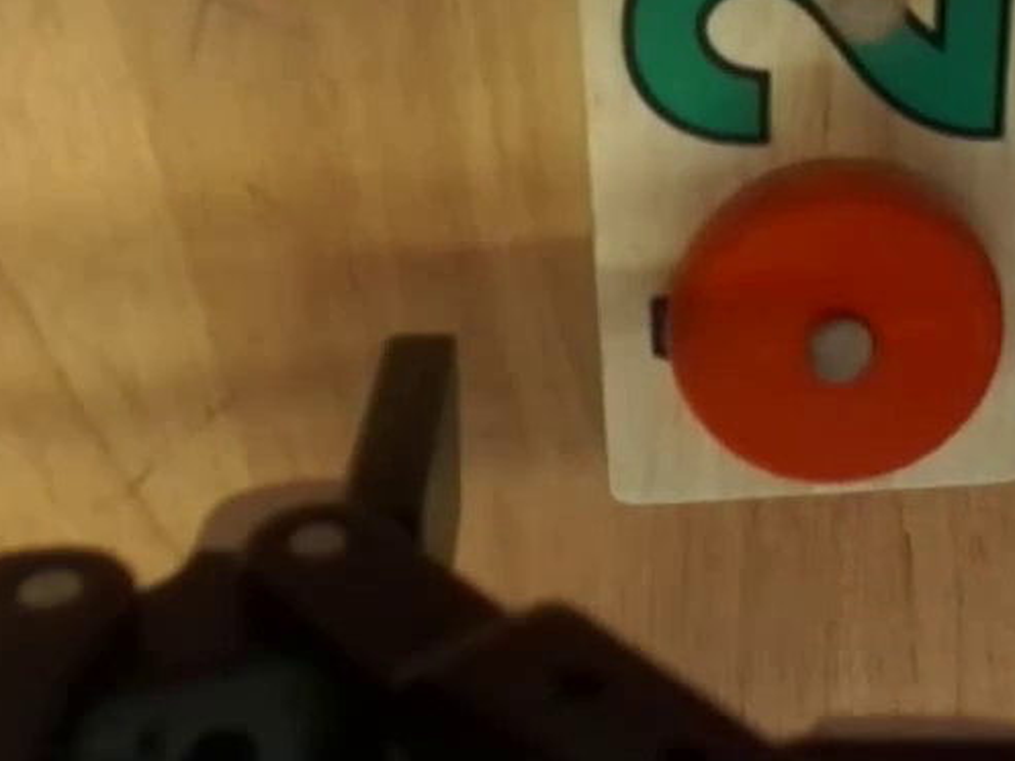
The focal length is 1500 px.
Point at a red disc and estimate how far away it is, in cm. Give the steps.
Pixel: (833, 254)
Edge pixels: (718, 439), (948, 209)
Apparent span = sqrt((948 - 718)^2 + (439 - 209)^2) = 325 px
Real span ≈ 3.7 cm
Distance = focal length * real span / apparent span = 1500 * 3.7 / 325 = 17.1 cm
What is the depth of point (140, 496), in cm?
19.3
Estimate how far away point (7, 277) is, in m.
0.18
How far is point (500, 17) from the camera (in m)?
0.17
